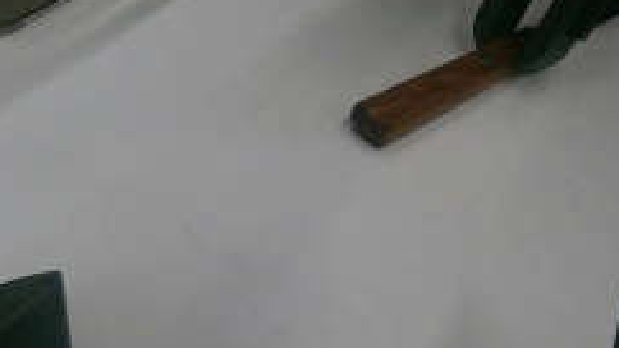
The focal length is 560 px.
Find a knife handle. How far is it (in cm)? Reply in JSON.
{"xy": [390, 116], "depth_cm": 18.5}
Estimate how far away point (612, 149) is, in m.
0.20
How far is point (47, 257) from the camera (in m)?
0.14
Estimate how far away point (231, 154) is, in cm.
17.7
